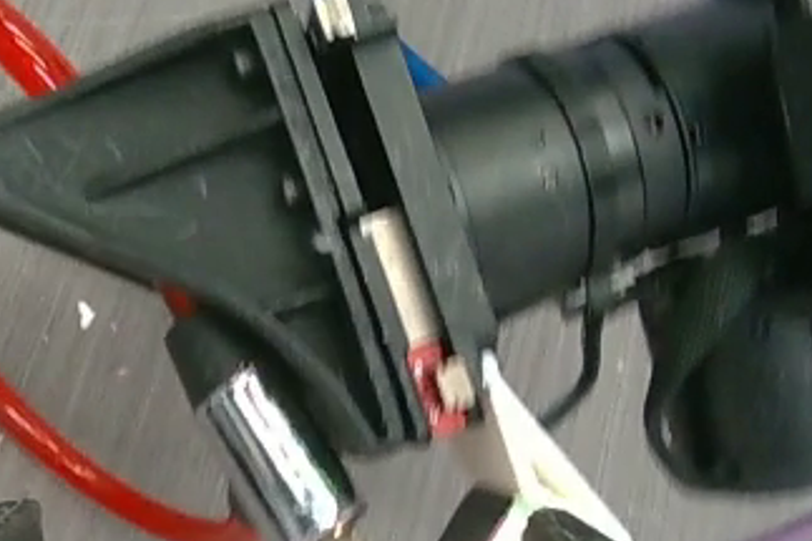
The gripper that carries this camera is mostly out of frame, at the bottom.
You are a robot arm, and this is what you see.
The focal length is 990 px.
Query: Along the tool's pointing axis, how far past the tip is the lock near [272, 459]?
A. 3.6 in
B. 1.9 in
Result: B
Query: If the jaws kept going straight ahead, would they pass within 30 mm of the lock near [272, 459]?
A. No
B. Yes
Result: A
